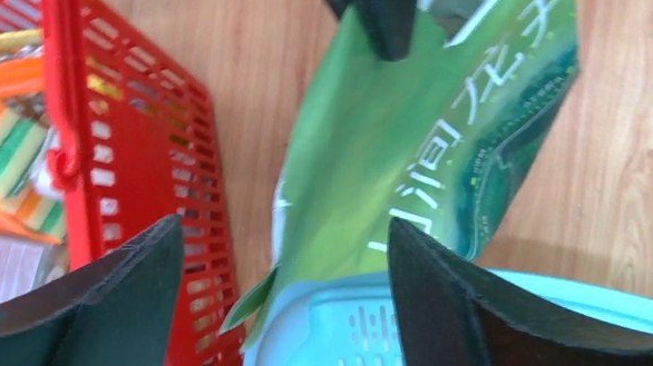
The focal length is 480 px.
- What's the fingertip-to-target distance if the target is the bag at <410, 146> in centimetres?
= 8.6
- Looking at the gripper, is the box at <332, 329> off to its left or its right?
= right
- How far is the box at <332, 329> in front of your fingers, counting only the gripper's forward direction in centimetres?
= 4.4
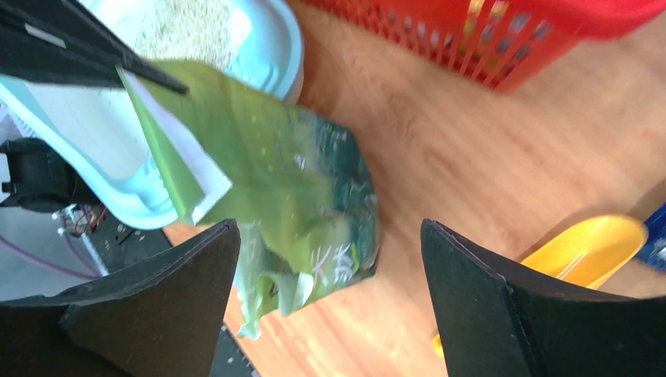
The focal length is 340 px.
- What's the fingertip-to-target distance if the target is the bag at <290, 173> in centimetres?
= 10.6
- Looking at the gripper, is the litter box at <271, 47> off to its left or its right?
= left
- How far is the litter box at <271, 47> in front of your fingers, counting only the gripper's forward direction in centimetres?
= 25.5
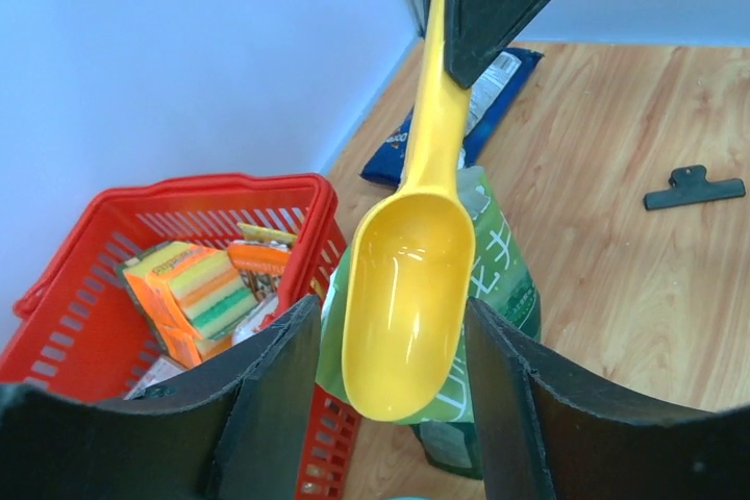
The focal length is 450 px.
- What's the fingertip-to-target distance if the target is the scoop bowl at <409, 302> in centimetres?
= 8.1
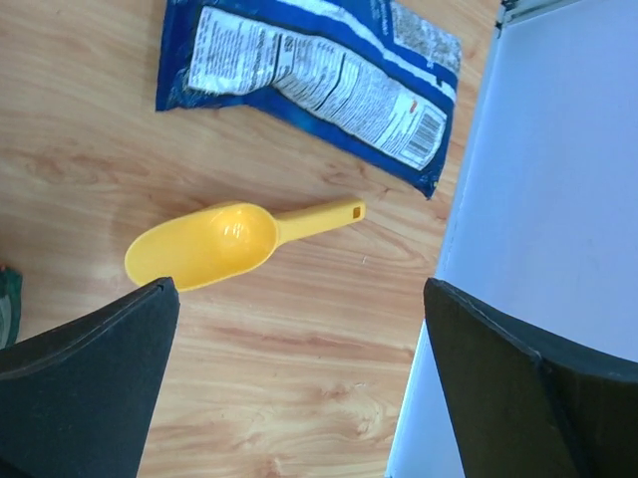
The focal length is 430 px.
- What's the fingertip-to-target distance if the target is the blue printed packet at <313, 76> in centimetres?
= 22.1
